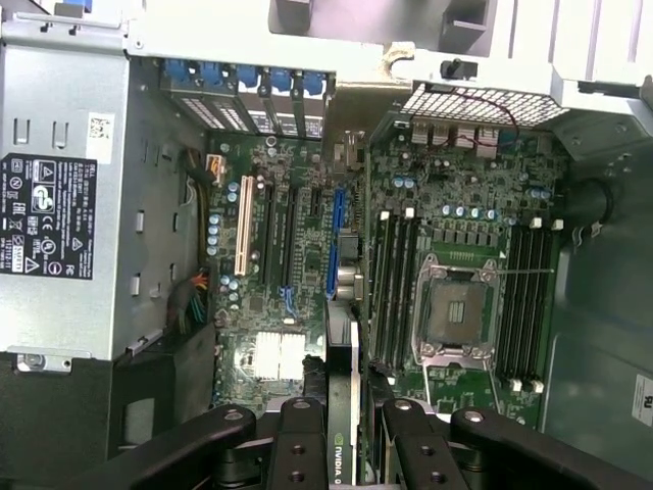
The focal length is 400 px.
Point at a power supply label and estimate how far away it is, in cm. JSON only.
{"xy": [47, 215], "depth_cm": 21.1}
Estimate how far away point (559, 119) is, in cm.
29.3
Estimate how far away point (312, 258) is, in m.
0.36
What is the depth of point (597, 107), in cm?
22.8
